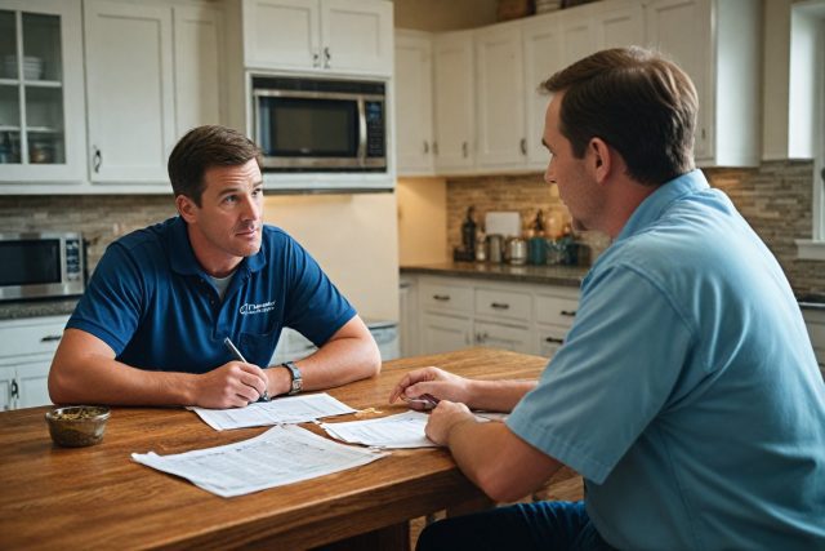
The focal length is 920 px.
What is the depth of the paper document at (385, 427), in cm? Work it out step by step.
Edge pixels: (320, 426), (428, 418)
Real size ~ 21.1 cm
Size in pixels = sqrt((428 - 320)**2 + (426 - 418)**2) = 108 px
Distance from the camera = focal length * real size / size in pixels = 920 * 21.1 / 108 = 179.7 cm
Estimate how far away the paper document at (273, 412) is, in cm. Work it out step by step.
Edge pixels: (201, 420), (345, 404)
Real size ~ 30.9 cm
Size in pixels = sqrt((345 - 201)**2 + (420 - 404)**2) = 145 px
Distance from the camera = focal length * real size / size in pixels = 920 * 30.9 / 145 = 196.1 cm
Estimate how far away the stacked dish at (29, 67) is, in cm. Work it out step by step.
Edge pixels: (0, 66), (43, 68)
Real size ~ 19.5 cm
Size in pixels = sqrt((43 - 0)**2 + (68 - 66)**2) = 43 px
Distance from the camera = focal length * real size / size in pixels = 920 * 19.5 / 43 = 417.2 cm
